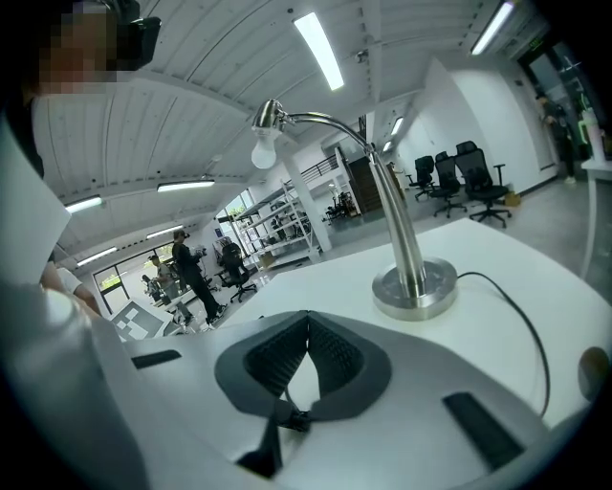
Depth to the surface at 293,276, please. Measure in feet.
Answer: 2.0 feet
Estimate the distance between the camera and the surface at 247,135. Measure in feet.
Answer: 7.3 feet
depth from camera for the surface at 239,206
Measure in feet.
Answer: 14.8 feet
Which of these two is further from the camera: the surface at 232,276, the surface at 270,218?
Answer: the surface at 270,218
